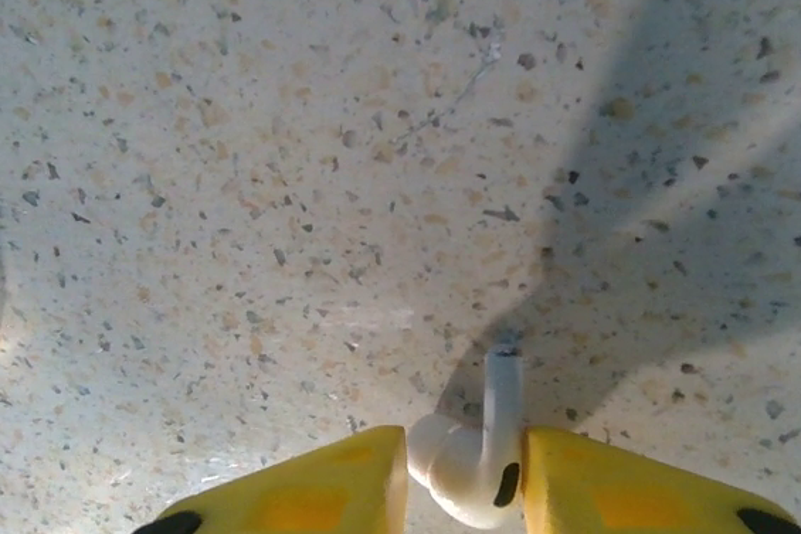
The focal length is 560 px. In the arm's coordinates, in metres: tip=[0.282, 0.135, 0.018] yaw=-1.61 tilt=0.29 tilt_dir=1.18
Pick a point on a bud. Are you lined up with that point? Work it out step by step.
Bud: pixel (477, 468)
Going straight down, the gripper lands at: (463, 453)
Gap right in the image ≈ 0.003 m
Gap up in the image ≈ -0.002 m
Image right, in the arm's axes = (cos(yaw), sin(yaw)) = (cos(-1.61), sin(-1.61)) = (-0.039, -0.999)
Image up, in the arm's axes = (-sin(yaw), cos(yaw)) = (0.999, -0.039)
Move = gap right × image right + gap up × image up = 0.003 × (-0.039, -0.999) + (-0.002) × (0.999, -0.039) = (-0.002, -0.003) m
Target = tip + move = (0.282, 0.135) + (-0.002, -0.003) = (0.280, 0.132) m
Length of the move = √((-0.002)² + (-0.003)²) = 0.004 m
Lined up (within 0.02 m)? 0.004 < 0.02, so yes
